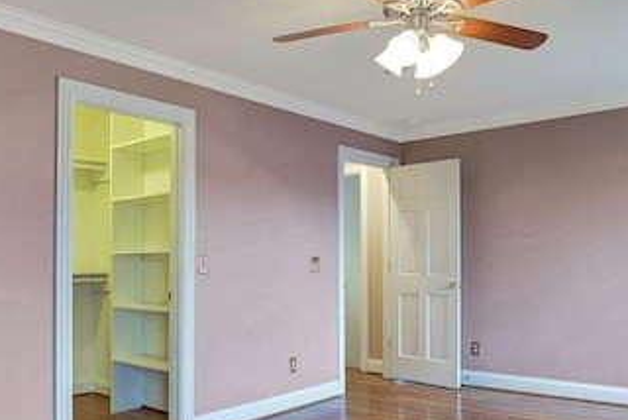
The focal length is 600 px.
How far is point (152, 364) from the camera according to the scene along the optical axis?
14.7 feet

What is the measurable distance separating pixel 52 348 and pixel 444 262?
11.0 ft

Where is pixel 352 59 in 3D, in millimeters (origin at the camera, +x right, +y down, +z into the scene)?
(255, -936, 3900)

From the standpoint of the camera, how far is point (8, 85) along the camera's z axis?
3299 mm

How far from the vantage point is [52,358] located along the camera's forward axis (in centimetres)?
332

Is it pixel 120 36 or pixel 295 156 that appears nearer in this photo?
pixel 120 36

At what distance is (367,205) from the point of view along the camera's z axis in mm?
6542

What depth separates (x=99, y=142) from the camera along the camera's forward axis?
18.1 feet

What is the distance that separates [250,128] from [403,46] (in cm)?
225

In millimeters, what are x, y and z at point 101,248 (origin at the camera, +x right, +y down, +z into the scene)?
(-1909, 366, 5551)

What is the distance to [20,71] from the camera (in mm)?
3350

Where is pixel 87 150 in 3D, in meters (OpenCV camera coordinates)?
(-1.98, -0.50, 5.50)

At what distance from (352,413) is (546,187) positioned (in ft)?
8.29

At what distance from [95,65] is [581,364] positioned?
4240 millimetres

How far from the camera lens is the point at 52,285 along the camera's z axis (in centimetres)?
335

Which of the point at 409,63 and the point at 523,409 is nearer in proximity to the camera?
the point at 409,63

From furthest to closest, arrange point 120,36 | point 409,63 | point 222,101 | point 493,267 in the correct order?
point 493,267 > point 222,101 > point 120,36 > point 409,63

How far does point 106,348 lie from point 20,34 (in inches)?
116

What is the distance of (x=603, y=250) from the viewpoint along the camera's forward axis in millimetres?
4765

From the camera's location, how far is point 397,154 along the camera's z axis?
6.08 metres

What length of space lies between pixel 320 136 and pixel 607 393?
3188mm

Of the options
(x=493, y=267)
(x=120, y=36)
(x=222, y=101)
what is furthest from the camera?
(x=493, y=267)
